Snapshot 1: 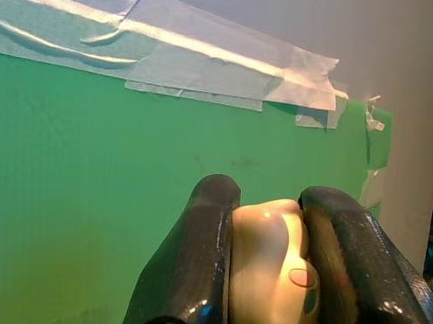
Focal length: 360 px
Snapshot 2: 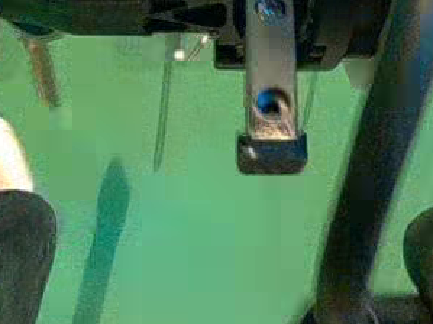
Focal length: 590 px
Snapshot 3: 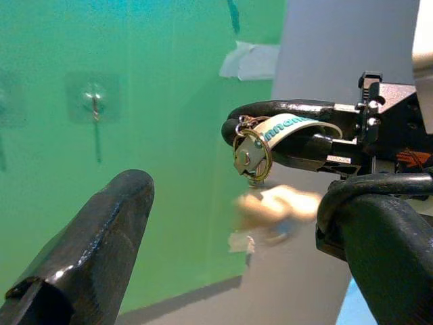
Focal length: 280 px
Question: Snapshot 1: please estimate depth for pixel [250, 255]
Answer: 0.074 m

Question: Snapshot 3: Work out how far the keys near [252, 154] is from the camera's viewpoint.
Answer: 0.140 m

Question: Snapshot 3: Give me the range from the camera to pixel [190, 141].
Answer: 0.385 m

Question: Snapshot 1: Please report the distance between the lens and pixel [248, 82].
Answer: 0.243 m

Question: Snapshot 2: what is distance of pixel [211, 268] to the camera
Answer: 0.327 m

